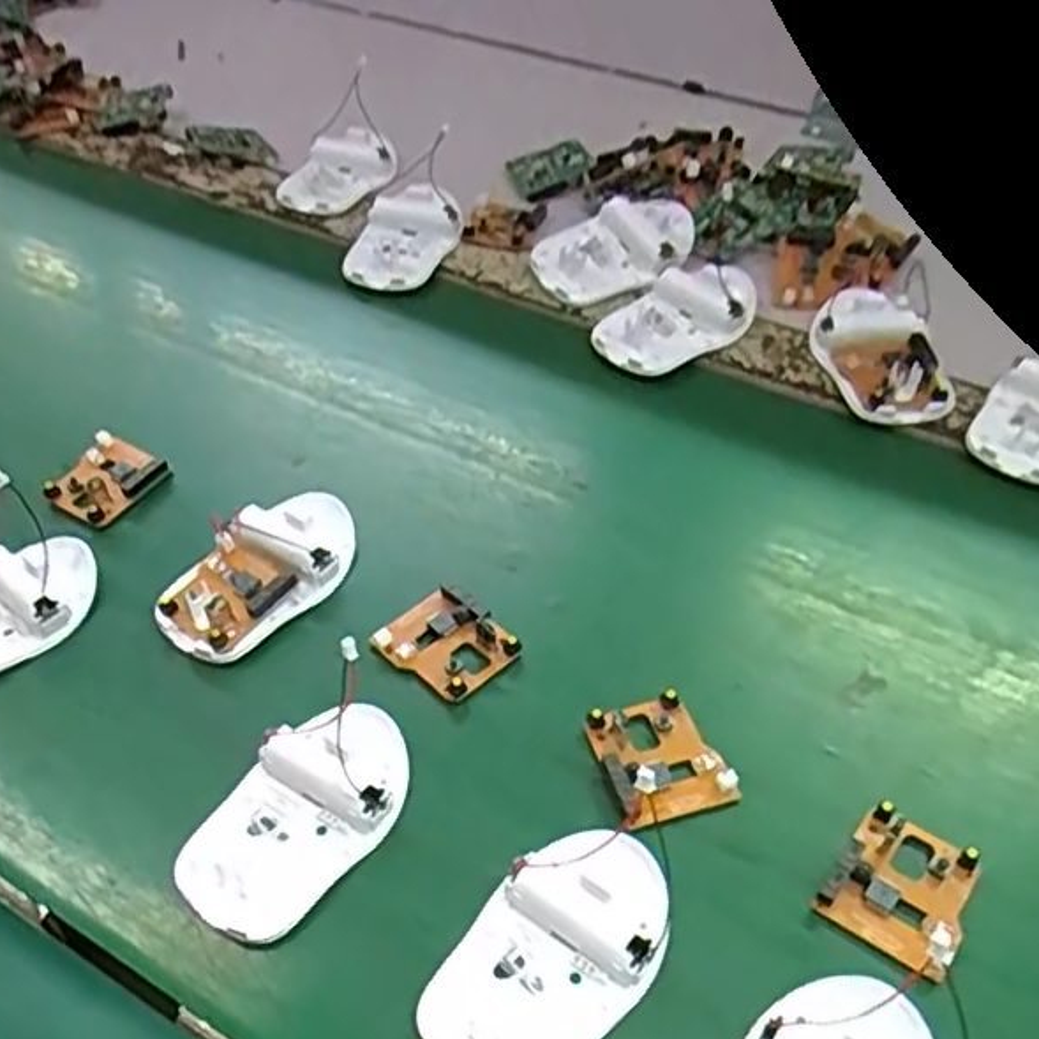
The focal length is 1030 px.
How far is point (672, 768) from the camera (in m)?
0.388
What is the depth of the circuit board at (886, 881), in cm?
35.5
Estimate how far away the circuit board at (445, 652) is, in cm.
42.9
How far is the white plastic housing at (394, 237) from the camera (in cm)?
60.6
